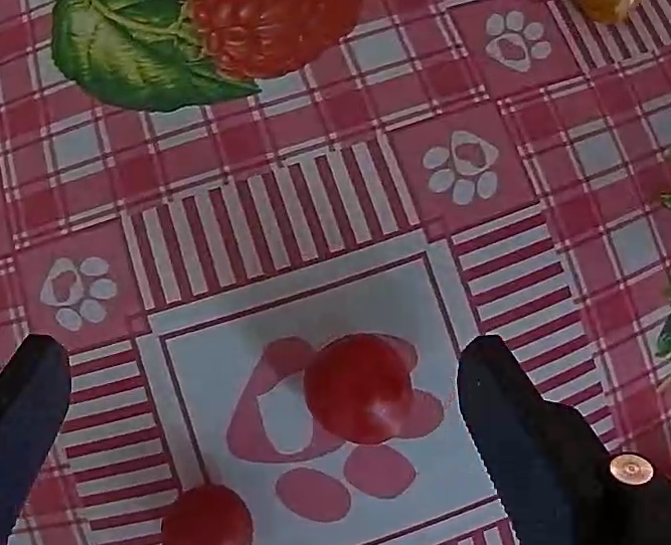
the depth at the red tomato seen at (357,385)? -> 4.9 inches.
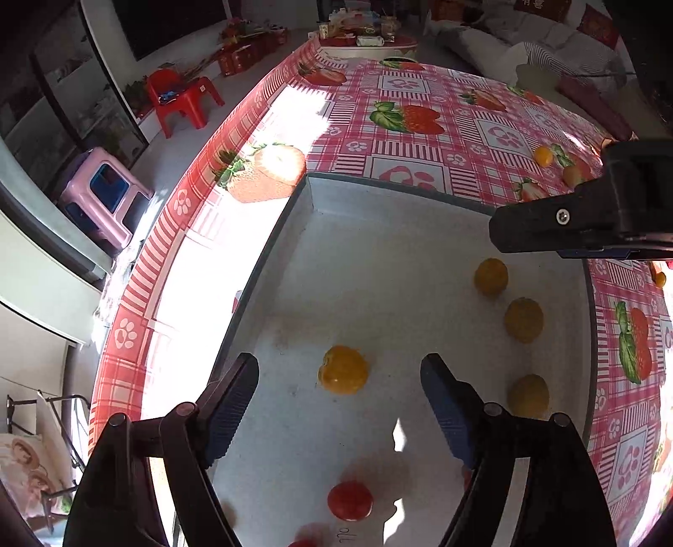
the depth at the white tray seen at (379,236)? -> 6.8 inches.
